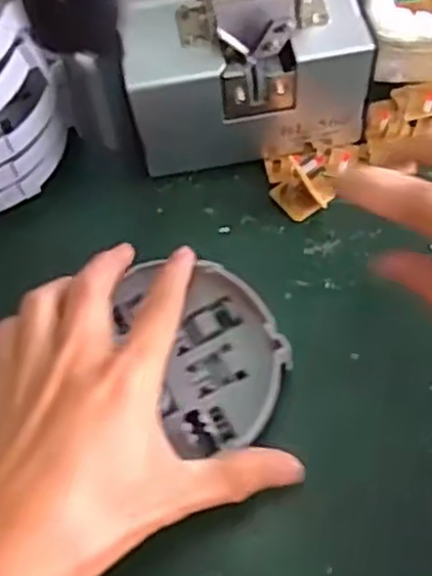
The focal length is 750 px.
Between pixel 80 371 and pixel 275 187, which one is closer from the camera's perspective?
pixel 80 371

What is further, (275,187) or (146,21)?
(275,187)

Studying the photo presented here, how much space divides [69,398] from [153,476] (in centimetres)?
4.4

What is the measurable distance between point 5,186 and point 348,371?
0.666ft

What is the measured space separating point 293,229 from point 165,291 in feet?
0.320

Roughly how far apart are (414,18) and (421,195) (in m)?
0.139

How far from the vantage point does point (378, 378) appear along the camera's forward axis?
36.7cm

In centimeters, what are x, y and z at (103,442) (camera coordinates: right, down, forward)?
(-4.2, 5.8, 28.6)

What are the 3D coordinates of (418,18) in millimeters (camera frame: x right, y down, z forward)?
(104, -138, 381)

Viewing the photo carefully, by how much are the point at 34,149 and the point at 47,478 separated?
7.52 inches

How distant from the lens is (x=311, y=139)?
419 mm

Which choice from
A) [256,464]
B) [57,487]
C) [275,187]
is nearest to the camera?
[57,487]

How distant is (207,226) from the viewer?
1.354ft

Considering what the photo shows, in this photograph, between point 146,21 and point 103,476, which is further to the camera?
point 146,21

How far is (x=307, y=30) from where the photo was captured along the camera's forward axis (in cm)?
36.7

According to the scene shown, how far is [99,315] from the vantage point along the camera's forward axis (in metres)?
0.330

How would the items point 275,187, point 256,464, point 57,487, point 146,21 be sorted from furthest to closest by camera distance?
point 275,187
point 146,21
point 256,464
point 57,487

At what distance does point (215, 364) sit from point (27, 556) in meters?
0.129

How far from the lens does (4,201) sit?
0.410 metres

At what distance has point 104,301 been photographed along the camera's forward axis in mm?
336

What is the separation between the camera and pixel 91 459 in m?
0.282

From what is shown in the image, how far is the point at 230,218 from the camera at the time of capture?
0.413 metres

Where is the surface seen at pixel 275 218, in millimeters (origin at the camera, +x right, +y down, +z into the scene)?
(33, -38, 411)
